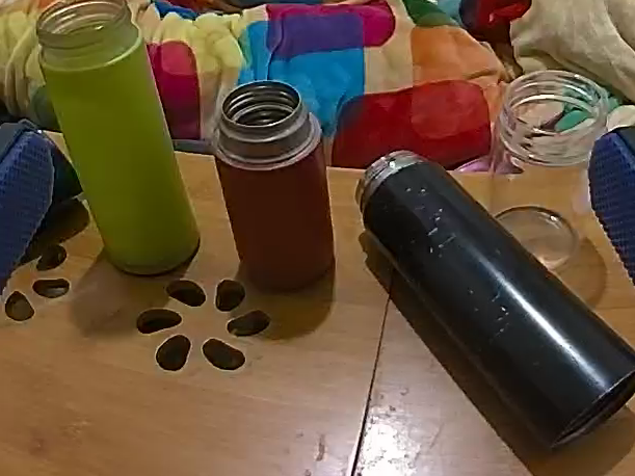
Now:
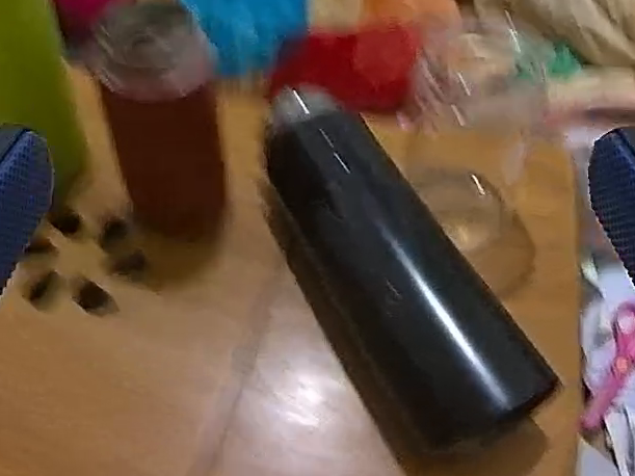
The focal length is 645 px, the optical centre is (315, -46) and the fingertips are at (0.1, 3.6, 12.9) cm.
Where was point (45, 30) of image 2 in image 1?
[157, 120]
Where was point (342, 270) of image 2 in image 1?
[448, 302]
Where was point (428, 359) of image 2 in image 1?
[539, 366]
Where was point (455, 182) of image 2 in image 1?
[530, 216]
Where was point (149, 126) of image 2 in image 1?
[265, 195]
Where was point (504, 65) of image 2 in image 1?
[557, 110]
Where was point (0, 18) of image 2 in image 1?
[118, 113]
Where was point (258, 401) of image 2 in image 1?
[386, 422]
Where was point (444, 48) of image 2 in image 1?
[501, 99]
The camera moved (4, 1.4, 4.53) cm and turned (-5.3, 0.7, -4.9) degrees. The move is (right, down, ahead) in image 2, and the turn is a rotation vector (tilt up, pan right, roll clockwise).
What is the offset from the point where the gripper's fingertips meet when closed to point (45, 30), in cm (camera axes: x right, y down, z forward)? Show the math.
Same point in image 1: (157, 120)
Lens distortion: too large to triangulate
Estimated depth ≈ 31.6 cm
Right of the camera ≈ -14.2 cm
Down from the camera ≈ 4.0 cm
From the fingertips = (right, down, depth) - fingertips = (-14.2, 4.0, 31.6) - (0.1, 3.6, 12.9) = (-14.3, 0.4, 18.7) cm
Would the fingertips close on that exact spot? no
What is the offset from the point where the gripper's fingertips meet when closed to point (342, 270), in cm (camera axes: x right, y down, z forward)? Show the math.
Same point in image 1: (448, 302)
Lens distortion: too large to triangulate
Estimated depth ≈ 26.7 cm
Right of the camera ≈ 1.2 cm
Down from the camera ≈ 14.4 cm
From the fingertips = (right, down, depth) - fingertips = (1.2, 14.4, 26.7) - (0.1, 3.6, 12.9) = (1.1, 10.8, 13.8) cm
Would the fingertips close on that exact spot? no
